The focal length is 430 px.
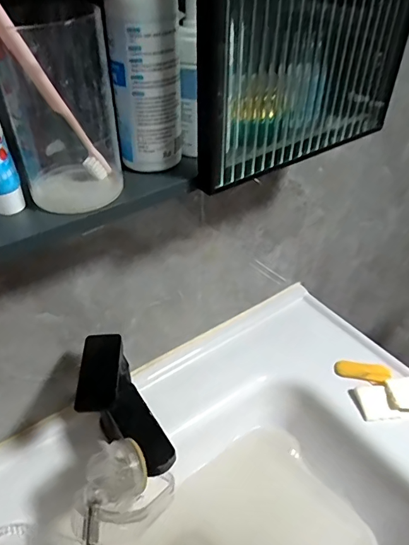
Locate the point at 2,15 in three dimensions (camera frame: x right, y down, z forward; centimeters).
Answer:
(-12.4, -15.6, 26.7)

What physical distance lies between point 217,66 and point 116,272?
0.846 ft

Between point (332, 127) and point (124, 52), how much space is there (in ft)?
0.73

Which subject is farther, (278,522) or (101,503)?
(278,522)

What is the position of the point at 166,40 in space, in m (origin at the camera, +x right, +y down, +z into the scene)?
(-0.030, -0.175, 0.339)

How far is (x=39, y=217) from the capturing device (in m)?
0.36

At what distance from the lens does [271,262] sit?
70.4 cm

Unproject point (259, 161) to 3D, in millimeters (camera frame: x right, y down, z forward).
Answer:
(49, -102, 412)

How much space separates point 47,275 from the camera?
45.6cm

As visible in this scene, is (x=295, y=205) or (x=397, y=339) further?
(x=397, y=339)

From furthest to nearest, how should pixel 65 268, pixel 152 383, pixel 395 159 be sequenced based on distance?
pixel 395 159 → pixel 152 383 → pixel 65 268

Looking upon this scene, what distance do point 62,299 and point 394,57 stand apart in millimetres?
430

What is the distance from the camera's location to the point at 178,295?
0.61m

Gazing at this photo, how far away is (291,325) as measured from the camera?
0.72m

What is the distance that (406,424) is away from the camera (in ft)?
1.92

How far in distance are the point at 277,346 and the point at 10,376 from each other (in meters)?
0.40

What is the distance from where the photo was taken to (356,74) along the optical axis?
0.45 metres

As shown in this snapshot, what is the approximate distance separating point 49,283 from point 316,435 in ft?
1.42

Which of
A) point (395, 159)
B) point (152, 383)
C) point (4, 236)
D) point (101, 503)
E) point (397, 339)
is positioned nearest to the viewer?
point (4, 236)

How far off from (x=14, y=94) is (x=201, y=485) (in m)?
0.54

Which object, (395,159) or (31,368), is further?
(395,159)

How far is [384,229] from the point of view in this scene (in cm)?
87.9

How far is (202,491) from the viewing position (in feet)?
1.95
